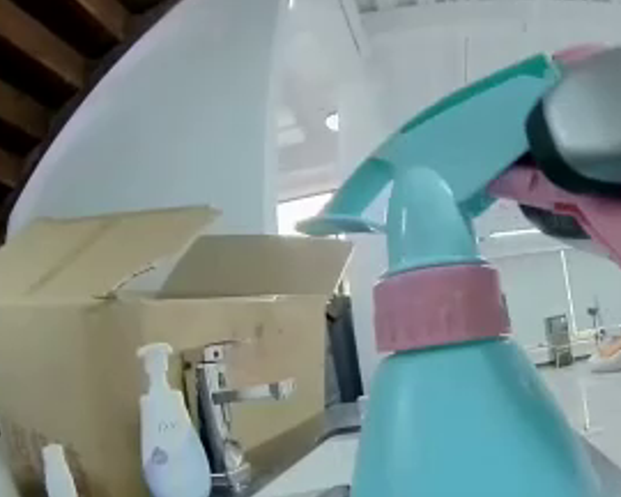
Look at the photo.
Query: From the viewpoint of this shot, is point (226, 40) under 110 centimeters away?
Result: No
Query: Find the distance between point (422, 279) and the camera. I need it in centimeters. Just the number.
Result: 9.4
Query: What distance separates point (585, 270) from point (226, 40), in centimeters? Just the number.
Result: 532.8
